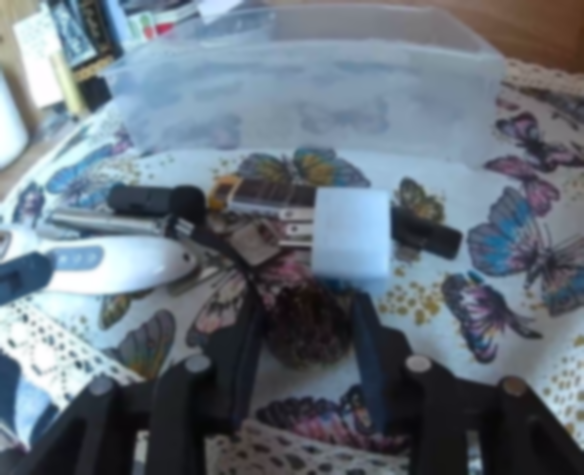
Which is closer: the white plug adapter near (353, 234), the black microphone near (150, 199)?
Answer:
The white plug adapter.
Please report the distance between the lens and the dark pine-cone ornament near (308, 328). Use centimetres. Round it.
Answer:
11 centimeters.
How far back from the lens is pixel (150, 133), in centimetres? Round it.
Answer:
21 centimeters.
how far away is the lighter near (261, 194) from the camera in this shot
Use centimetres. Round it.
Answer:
17 centimeters.
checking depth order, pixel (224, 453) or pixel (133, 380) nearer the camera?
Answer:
Pixel (224, 453).
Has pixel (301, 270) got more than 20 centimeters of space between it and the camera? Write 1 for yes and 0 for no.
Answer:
0
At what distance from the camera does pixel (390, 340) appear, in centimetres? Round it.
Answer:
9 centimeters.
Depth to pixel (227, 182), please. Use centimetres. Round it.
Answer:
17 centimeters.
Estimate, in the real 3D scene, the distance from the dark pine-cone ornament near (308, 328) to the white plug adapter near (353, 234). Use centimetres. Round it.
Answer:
4 centimeters.
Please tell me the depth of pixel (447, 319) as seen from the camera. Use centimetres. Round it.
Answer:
12 centimeters.
